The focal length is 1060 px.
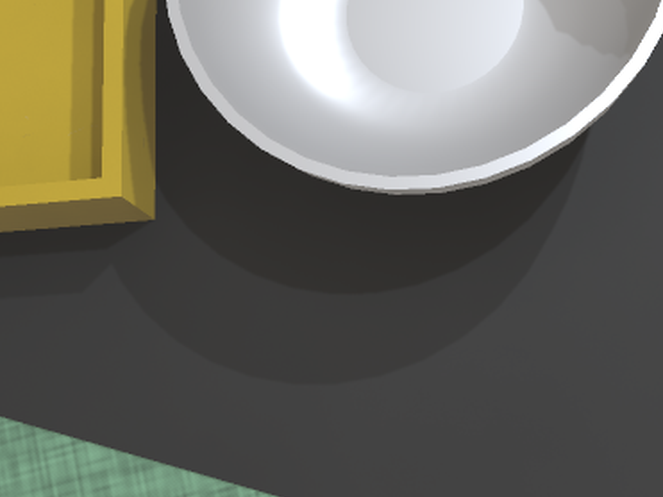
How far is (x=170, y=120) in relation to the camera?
11.83 inches

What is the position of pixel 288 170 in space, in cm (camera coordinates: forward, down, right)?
(29.0, -2.1, -1.2)

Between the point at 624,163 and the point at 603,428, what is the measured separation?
0.222ft

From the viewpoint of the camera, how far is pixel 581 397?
0.854ft

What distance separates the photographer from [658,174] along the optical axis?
26.9 cm

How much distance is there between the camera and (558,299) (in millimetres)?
267

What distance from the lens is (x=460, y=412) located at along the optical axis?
0.27 metres

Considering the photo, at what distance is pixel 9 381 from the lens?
11.51 inches

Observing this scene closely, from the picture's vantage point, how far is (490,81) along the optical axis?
27.9cm

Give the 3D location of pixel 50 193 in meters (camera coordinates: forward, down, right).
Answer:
(0.276, -0.014, -0.072)

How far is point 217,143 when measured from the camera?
29.6 centimetres
